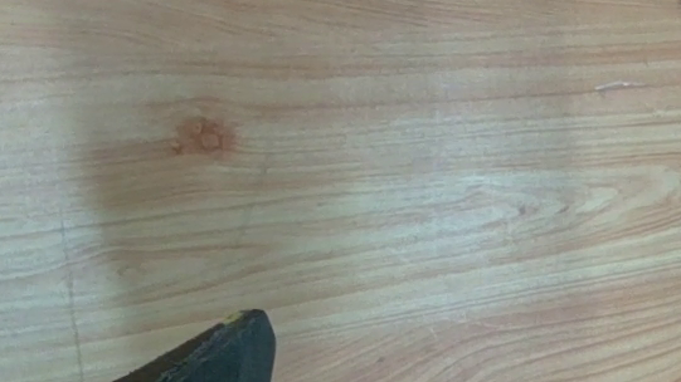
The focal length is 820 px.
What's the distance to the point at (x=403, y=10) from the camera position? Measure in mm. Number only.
249

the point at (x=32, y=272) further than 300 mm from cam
no

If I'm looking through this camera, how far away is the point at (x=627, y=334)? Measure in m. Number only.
0.274

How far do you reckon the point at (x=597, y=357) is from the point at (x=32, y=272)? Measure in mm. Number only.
177

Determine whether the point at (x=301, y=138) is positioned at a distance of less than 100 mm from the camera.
no

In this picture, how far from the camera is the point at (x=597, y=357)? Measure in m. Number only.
0.272

